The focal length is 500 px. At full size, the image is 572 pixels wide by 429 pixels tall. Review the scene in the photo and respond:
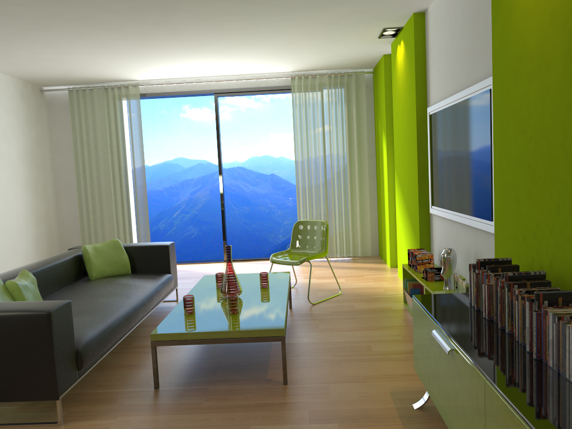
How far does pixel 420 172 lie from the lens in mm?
4558

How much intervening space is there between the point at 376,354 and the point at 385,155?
3353 millimetres

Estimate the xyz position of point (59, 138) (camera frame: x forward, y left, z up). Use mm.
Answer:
(7131, 3261, 1098)

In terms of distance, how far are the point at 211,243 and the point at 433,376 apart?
449 inches

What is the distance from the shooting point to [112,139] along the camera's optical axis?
696 centimetres

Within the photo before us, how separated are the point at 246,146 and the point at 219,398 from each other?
425 inches

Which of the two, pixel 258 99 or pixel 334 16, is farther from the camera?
pixel 258 99

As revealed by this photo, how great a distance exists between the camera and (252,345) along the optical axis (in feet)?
12.1

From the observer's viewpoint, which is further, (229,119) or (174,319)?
(229,119)

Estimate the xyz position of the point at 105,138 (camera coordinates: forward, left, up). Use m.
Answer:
(6.98, 2.55, 1.07)

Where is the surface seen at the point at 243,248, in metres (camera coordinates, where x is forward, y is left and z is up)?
(13.44, 1.16, -0.92)

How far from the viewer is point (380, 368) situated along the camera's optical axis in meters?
3.15

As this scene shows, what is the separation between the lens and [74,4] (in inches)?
150

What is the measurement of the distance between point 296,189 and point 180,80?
225cm

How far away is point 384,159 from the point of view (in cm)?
631

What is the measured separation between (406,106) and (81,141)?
460cm

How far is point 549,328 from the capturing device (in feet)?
5.41

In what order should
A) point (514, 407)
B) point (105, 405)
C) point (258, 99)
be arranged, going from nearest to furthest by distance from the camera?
point (514, 407), point (105, 405), point (258, 99)

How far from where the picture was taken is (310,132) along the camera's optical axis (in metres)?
6.90

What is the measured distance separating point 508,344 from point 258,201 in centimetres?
1160

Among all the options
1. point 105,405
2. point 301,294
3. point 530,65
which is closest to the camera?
point 530,65

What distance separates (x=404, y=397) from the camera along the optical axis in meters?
2.74
